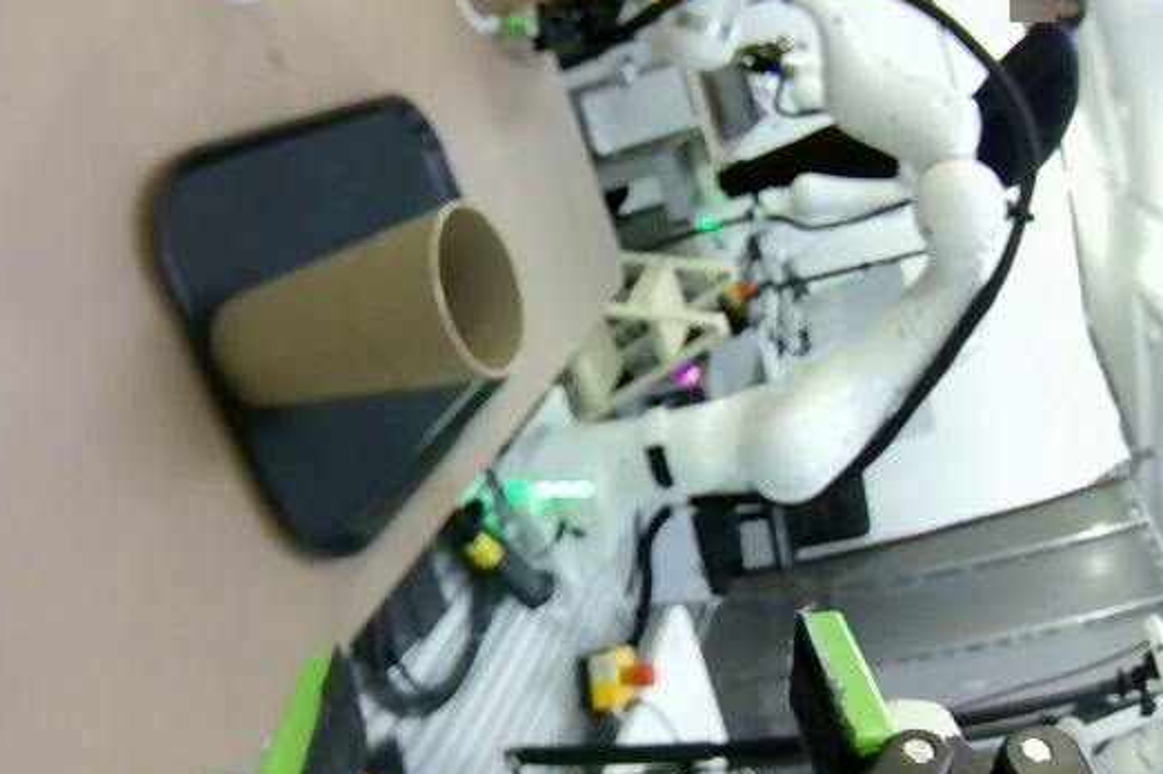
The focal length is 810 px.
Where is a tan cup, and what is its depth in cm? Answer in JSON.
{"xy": [408, 310], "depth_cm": 35.6}
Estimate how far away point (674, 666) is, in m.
1.240
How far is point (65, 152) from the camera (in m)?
0.361
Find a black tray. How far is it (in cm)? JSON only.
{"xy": [265, 203], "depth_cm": 48.8}
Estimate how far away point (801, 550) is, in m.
3.438
